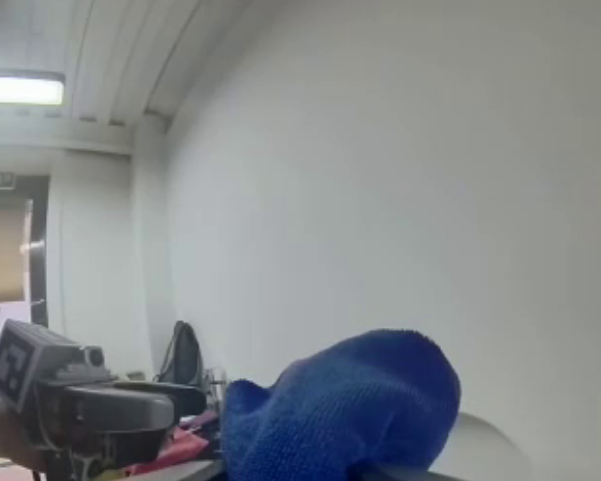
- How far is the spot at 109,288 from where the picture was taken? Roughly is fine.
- Roughly 1.80 meters
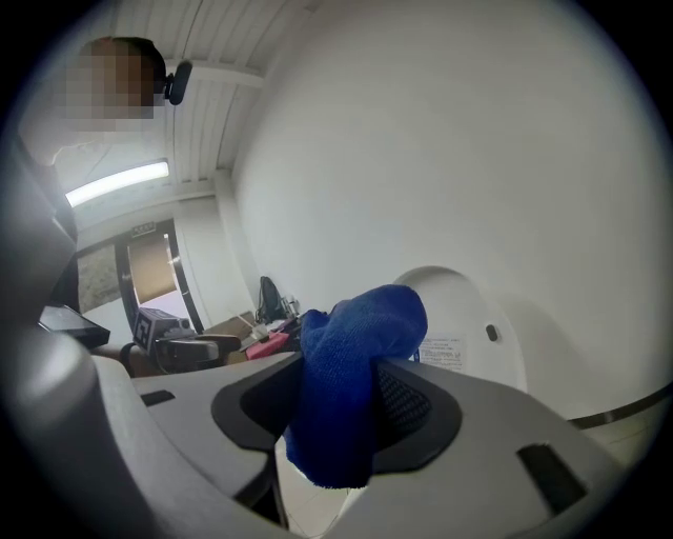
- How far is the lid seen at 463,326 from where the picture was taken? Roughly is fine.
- Roughly 0.32 meters
